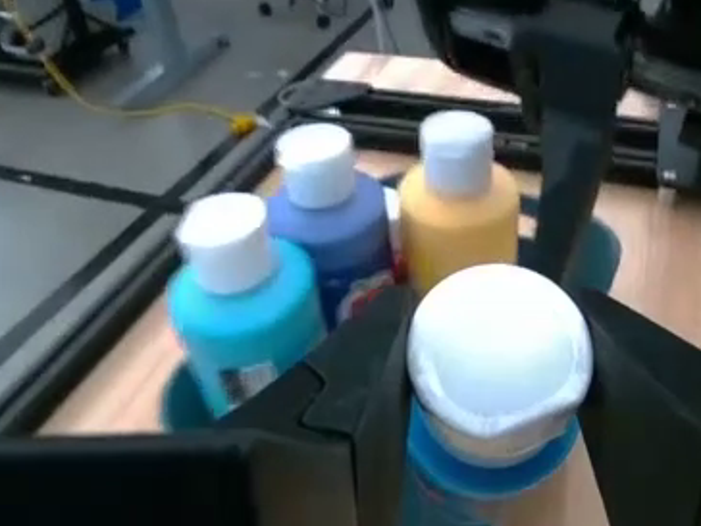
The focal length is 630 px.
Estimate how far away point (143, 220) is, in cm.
187.5
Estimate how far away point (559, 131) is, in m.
0.16
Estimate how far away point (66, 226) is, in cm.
186.4
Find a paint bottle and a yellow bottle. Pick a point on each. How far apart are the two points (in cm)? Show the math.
Paint bottle: at (243, 291), depth ≈ 20.7 cm
Yellow bottle: at (457, 191), depth ≈ 24.2 cm
Offset in the image plane ≈ 8.0 cm
Depth offset = 24.2 − 20.7 = 3.5 cm
Distance = √(offset in the image plane² + depth offset²) = √(8.0² + 3.5²) = 8.7 cm
